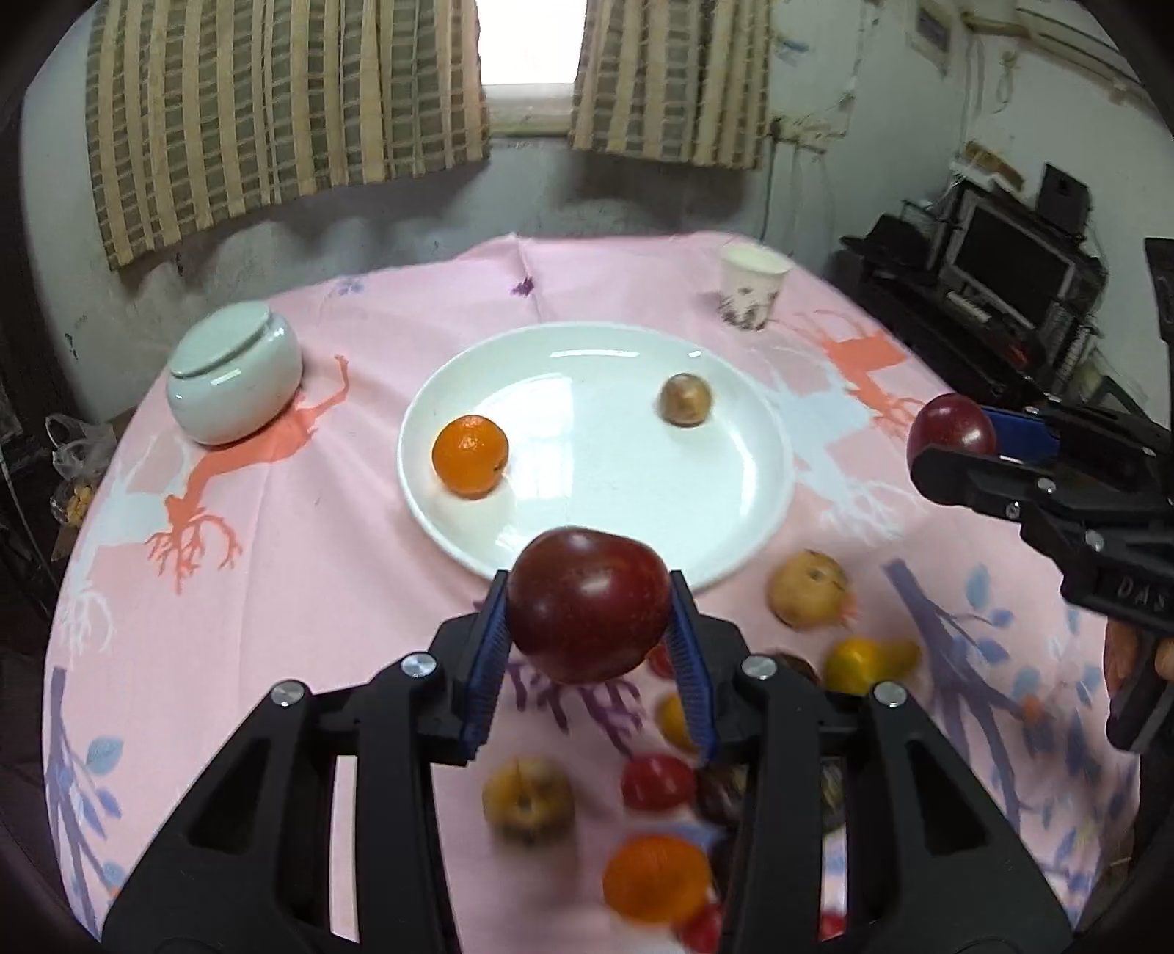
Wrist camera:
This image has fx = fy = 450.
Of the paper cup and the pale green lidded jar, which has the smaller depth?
The pale green lidded jar.
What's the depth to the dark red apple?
9.1 cm.
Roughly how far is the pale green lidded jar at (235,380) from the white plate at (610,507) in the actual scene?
30.3 cm.
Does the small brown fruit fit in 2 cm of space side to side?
No.
